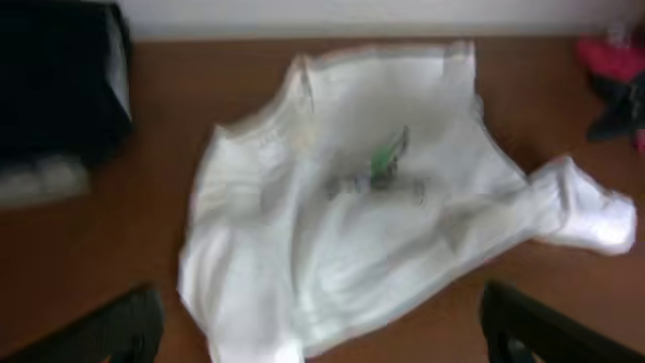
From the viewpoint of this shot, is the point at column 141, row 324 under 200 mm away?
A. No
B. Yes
B
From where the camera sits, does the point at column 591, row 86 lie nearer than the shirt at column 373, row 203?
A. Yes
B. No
B
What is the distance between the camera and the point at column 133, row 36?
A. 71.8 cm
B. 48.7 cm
B
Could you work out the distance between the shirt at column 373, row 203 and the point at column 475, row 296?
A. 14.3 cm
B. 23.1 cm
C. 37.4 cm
A
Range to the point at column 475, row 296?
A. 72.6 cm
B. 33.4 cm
B
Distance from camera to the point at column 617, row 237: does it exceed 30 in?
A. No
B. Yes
A
